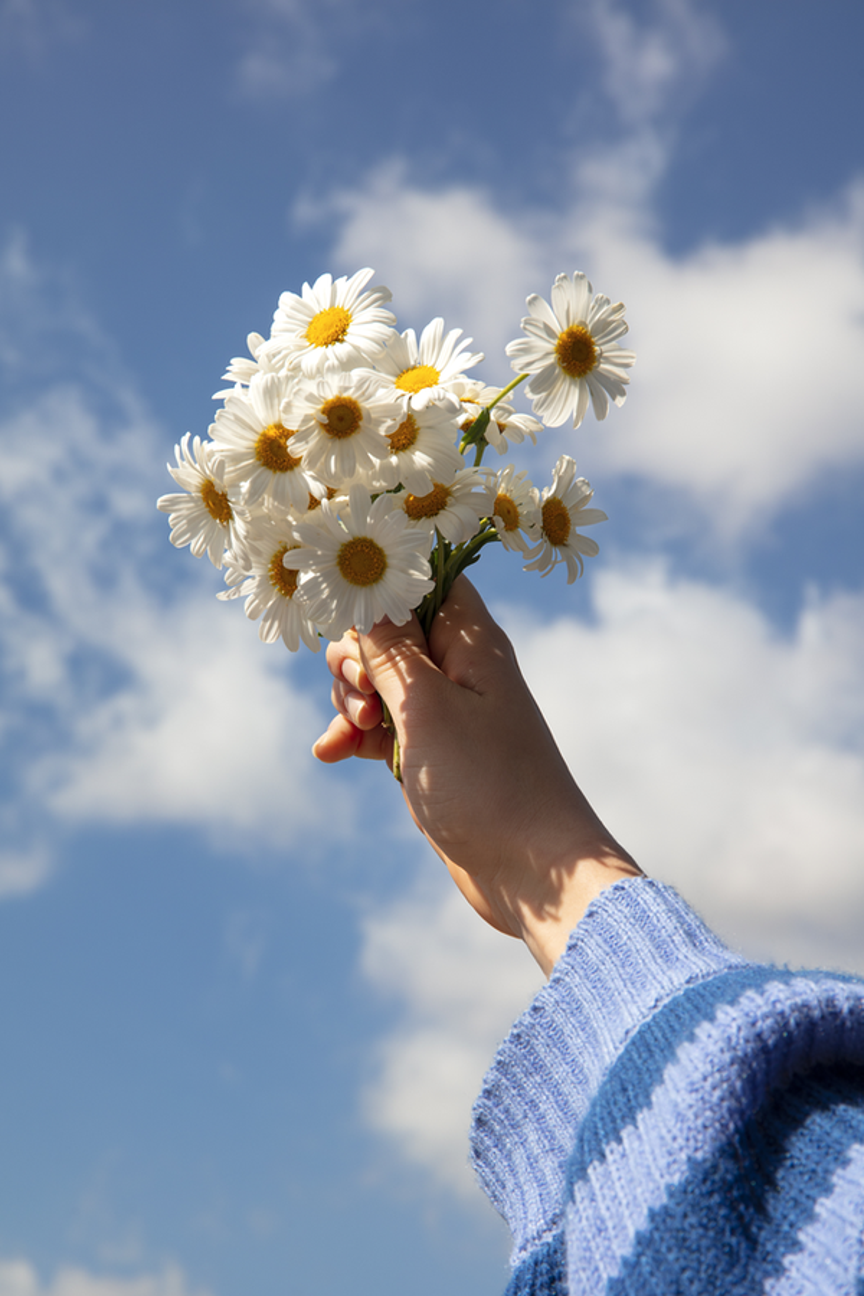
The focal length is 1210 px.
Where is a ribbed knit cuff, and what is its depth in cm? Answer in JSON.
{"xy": [581, 1043], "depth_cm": 36.2}
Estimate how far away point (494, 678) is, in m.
0.477
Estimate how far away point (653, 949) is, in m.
0.359
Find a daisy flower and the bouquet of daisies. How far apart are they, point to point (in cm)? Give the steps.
Daisy flower: pixel (572, 352), depth ~ 47.3 cm
Bouquet of daisies: pixel (388, 455), depth ~ 43.6 cm
Gap across the image ~ 8.5 cm
Depth gap = 47.3 - 43.6 = 3.7 cm
Distance = sqrt(gap across the image**2 + depth gap**2) = sqrt(8.5**2 + 3.7**2) = 9.3 cm
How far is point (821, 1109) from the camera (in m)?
0.305
